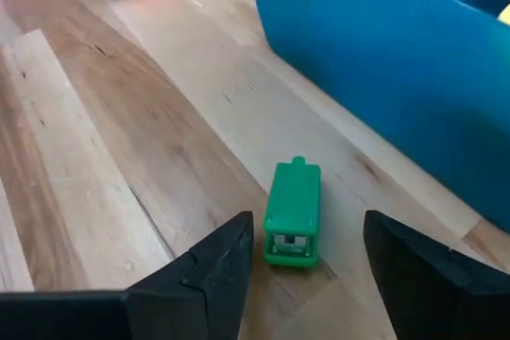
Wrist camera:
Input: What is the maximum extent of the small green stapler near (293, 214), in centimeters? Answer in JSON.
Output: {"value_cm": 4.1}
